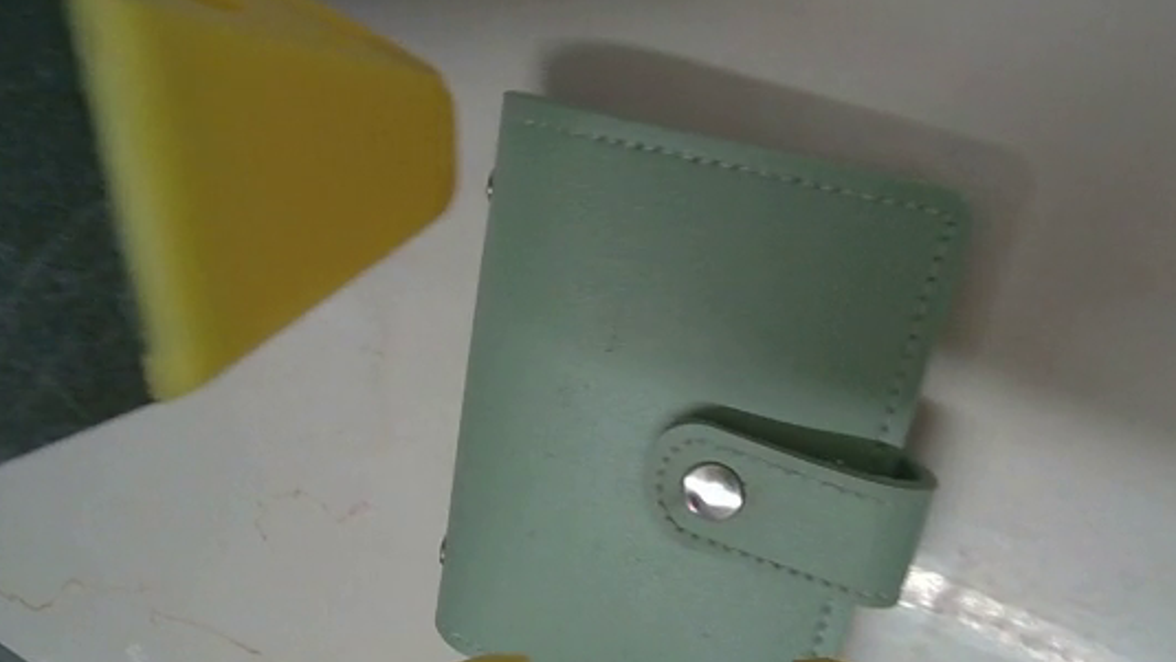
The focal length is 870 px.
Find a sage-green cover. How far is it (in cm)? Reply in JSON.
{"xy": [693, 300], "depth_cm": 13.2}
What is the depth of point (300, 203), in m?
0.081
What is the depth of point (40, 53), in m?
0.063
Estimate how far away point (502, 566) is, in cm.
15.6
